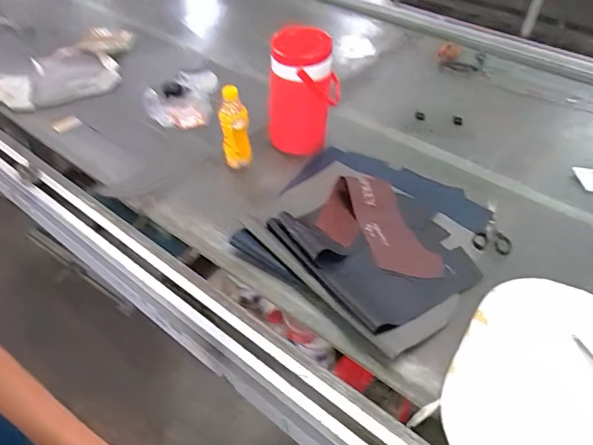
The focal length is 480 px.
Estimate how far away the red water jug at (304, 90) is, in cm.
105.5
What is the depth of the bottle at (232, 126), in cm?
101.1
